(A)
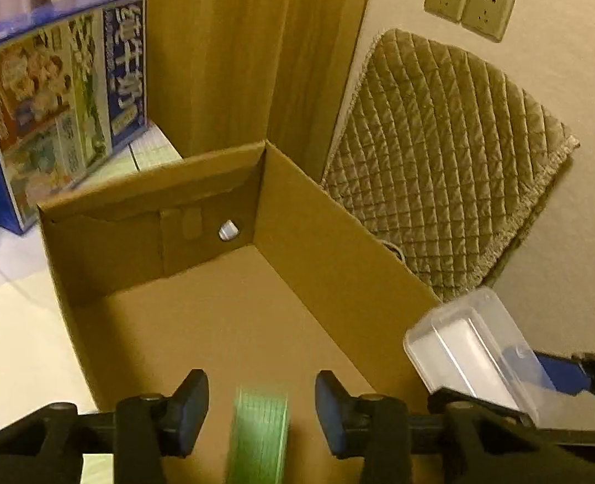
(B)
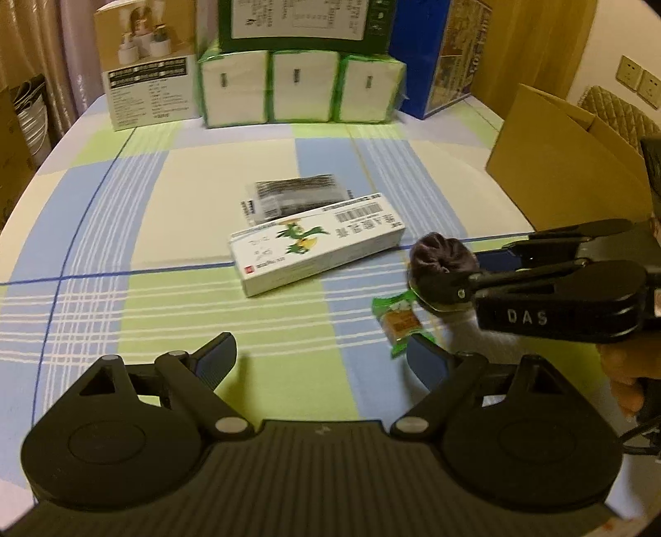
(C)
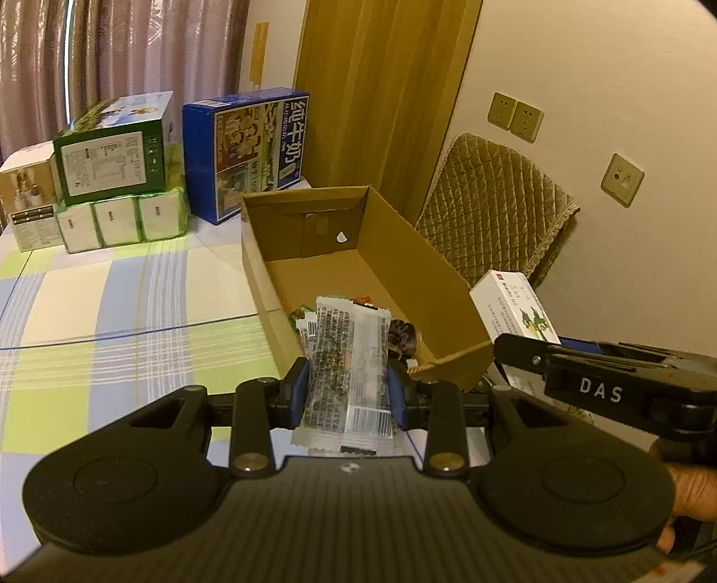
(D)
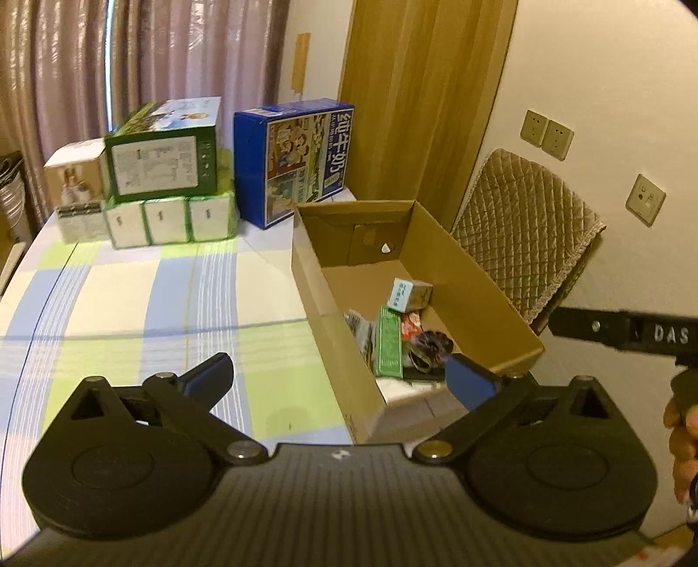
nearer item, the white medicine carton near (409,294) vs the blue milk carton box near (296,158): the white medicine carton
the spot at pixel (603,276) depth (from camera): 0.611 metres
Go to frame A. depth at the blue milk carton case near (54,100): 0.385 metres
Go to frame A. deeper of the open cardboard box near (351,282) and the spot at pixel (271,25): the spot at pixel (271,25)
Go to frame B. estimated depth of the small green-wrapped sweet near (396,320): 0.194 metres
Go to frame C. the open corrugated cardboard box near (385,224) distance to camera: 0.523 metres
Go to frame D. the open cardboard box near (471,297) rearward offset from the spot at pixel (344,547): 0.406 metres
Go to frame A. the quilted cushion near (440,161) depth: 0.692 metres
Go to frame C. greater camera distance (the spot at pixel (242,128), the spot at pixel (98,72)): the spot at pixel (98,72)
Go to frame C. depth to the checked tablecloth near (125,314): 0.413 metres
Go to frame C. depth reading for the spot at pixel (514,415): 0.075 metres
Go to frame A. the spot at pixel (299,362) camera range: 0.366 metres
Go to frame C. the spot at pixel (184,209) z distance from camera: 0.549 metres
